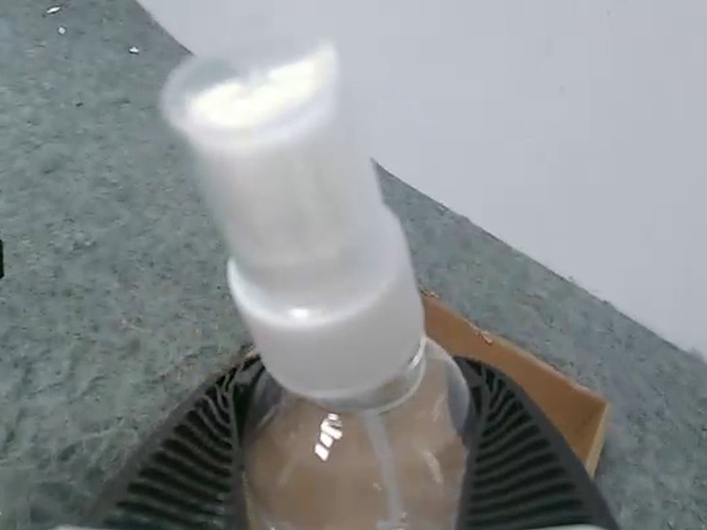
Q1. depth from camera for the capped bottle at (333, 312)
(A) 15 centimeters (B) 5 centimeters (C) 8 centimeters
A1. C

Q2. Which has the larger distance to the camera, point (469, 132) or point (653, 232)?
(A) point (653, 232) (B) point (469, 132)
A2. B

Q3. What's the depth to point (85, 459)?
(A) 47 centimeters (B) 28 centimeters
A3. B

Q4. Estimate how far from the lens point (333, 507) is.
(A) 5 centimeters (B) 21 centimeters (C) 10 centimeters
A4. C

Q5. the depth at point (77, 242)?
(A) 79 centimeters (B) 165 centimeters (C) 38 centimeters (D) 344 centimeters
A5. C

